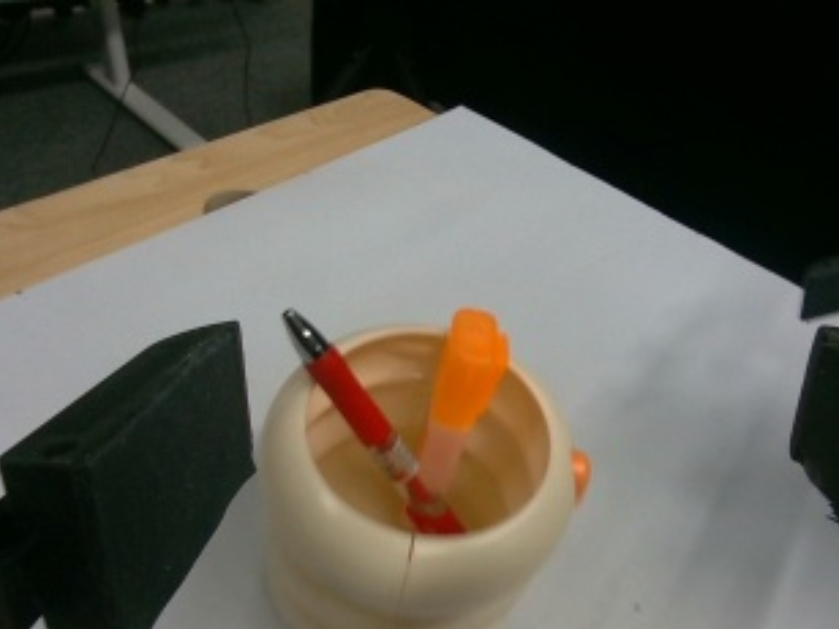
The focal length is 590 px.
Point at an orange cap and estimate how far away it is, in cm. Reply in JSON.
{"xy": [475, 349], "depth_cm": 18.7}
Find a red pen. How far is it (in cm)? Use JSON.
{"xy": [431, 515], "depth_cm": 21.6}
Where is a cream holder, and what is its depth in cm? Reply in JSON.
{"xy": [380, 589], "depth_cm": 16.1}
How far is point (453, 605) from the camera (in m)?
0.165
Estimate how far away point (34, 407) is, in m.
0.267
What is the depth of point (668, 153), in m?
0.978
